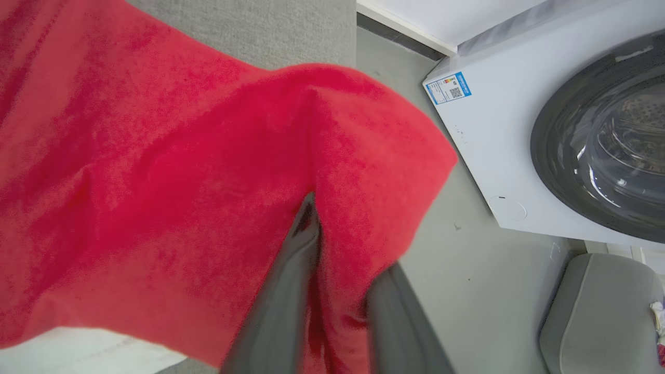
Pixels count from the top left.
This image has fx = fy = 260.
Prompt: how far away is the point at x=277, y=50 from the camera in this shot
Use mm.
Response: 157 millimetres

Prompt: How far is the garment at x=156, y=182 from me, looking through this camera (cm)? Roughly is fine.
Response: 13 centimetres

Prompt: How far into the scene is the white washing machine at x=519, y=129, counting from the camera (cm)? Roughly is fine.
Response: 58 centimetres

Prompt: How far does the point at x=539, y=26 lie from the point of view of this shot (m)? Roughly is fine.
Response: 0.46 metres

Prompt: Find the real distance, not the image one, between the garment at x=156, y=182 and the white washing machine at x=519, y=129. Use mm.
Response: 705 millimetres

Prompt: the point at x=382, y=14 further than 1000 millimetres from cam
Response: no

